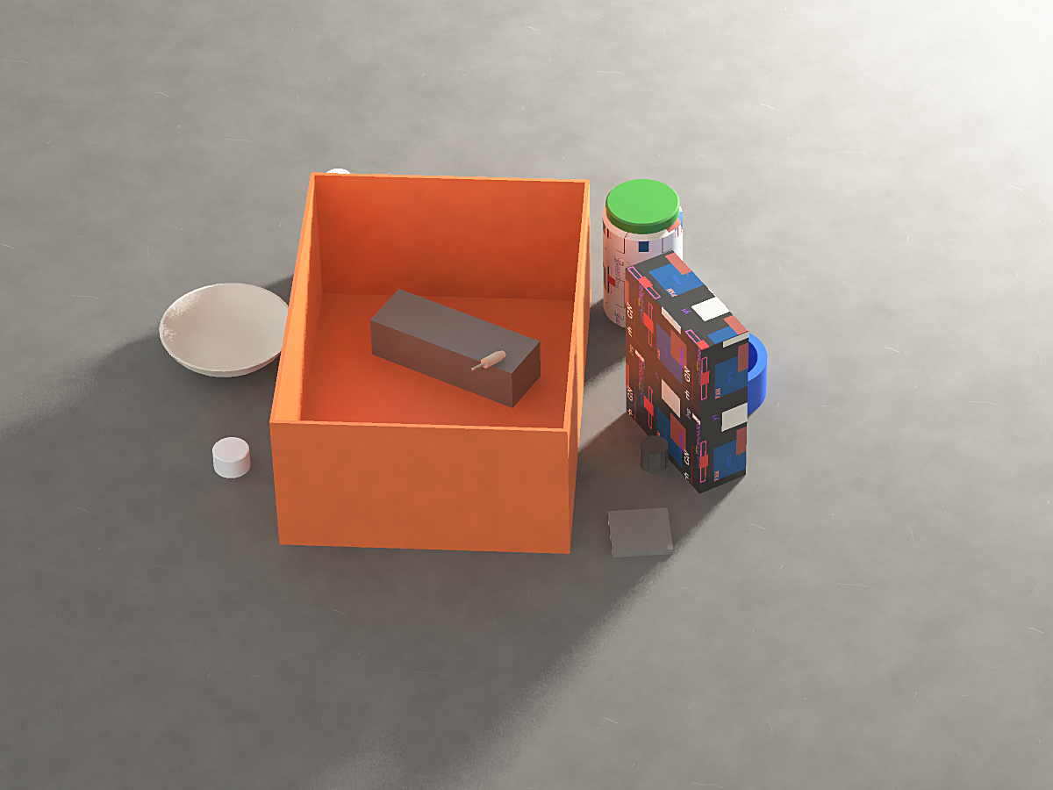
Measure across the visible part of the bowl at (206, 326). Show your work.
True span ~ 13.3 cm
Edges: (161, 319), (282, 338)
Apparent span = sqrt((282 - 161)**2 + (338 - 319)**2) = 122 px
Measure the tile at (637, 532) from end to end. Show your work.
True span ~ 6.2 cm
Edges: (610, 534), (670, 530)
Apparent span = sqrt((670 - 610)**2 + (534 - 530)**2) = 60 px
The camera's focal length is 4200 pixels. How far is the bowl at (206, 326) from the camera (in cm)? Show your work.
Distance from the camera = focal length * true span / apparent span = 4200 * 13.3 / 122 = 457.9 cm
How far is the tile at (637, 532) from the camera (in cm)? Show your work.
Distance from the camera = focal length * true span / apparent span = 4200 * 6.2 / 60 = 434.0 cm
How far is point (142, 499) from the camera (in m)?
4.384
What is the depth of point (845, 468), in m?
4.399
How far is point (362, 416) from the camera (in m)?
4.469
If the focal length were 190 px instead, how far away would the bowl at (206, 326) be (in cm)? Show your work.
Distance from the camera = focal length * true span / apparent span = 190 * 13.3 / 122 = 20.7 cm
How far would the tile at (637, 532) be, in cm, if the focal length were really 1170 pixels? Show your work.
Distance from the camera = focal length * true span / apparent span = 1170 * 6.2 / 60 = 120.9 cm
